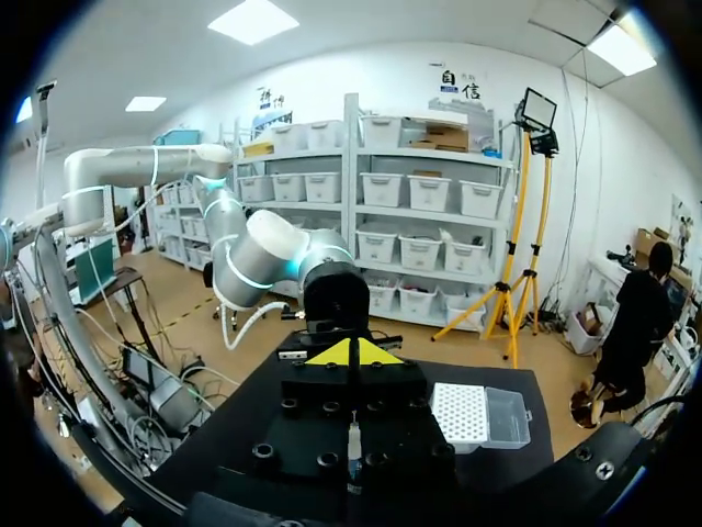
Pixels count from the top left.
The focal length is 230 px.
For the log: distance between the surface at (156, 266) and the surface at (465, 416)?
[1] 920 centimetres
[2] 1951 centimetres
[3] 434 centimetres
3
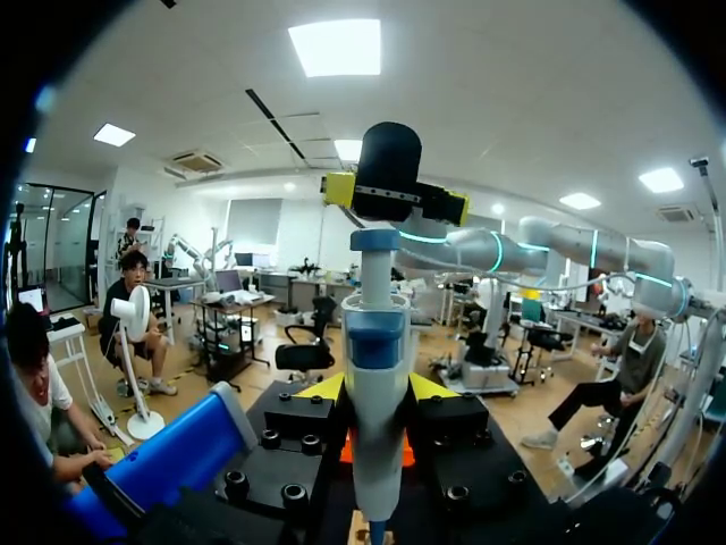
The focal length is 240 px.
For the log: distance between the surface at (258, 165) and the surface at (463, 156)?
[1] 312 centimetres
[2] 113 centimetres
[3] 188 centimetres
1
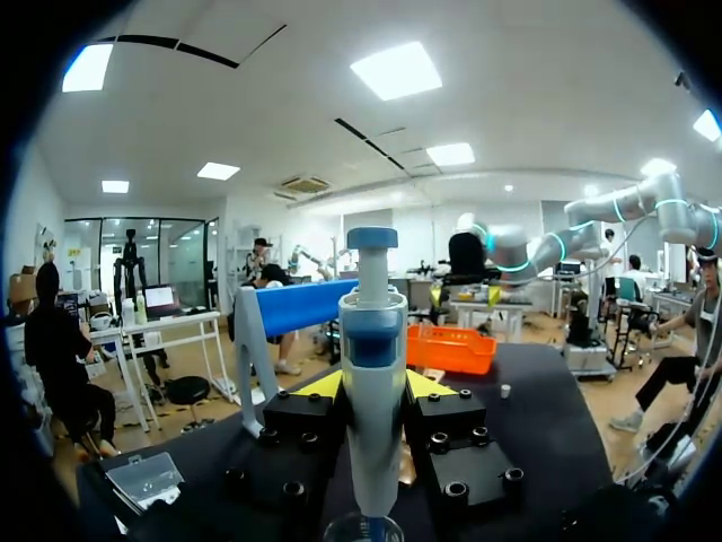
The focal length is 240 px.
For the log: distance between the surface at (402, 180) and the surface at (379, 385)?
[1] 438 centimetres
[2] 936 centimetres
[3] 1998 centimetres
1
